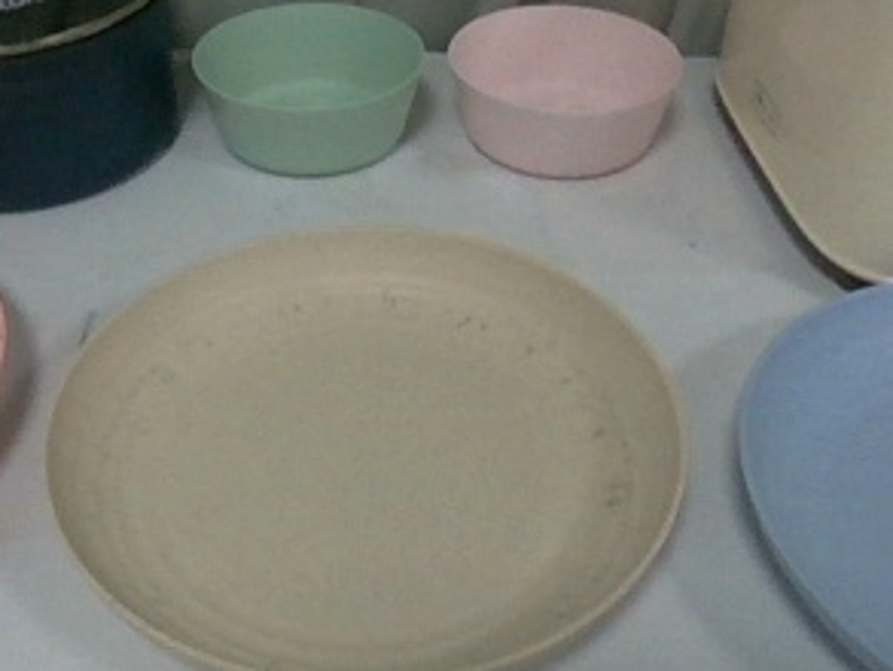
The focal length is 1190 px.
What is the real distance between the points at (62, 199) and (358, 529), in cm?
28.1
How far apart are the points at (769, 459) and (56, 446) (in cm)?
25.1
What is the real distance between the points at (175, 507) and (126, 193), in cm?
21.5
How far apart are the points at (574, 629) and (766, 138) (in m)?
0.302
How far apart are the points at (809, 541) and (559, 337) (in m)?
0.125
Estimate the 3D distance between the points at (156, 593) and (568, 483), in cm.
15.1
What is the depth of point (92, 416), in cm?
43.6
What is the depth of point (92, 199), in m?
0.606
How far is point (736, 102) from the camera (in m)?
0.609
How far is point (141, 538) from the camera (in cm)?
40.4
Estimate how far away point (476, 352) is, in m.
0.487
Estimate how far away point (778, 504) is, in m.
0.405
